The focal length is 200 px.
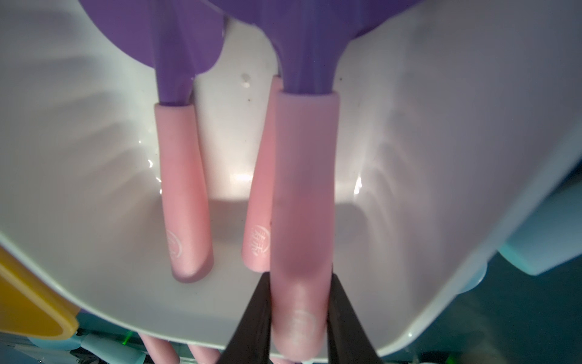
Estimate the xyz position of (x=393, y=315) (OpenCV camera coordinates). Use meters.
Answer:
(0.044, 0.058, 0.088)

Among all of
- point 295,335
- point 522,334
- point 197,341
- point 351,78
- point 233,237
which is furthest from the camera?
point 522,334

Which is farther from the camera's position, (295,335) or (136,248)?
(136,248)

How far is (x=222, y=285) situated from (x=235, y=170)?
0.228ft

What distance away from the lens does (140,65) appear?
98 mm

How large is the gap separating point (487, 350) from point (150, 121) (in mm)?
375

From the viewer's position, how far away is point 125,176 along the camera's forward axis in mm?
115

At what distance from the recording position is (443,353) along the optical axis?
239 mm

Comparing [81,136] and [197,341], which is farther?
[197,341]

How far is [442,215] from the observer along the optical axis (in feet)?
0.211

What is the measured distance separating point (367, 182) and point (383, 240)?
1.18 inches

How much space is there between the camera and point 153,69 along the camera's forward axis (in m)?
0.099

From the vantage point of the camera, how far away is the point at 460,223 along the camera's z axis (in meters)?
0.057

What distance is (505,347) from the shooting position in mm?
215

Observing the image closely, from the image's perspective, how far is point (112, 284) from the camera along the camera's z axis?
0.106m

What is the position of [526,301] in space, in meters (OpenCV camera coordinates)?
(0.195, 0.101, 0.170)

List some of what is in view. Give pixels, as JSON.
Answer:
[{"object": "purple shovel", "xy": [304, 189]}]

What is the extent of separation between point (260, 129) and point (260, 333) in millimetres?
82
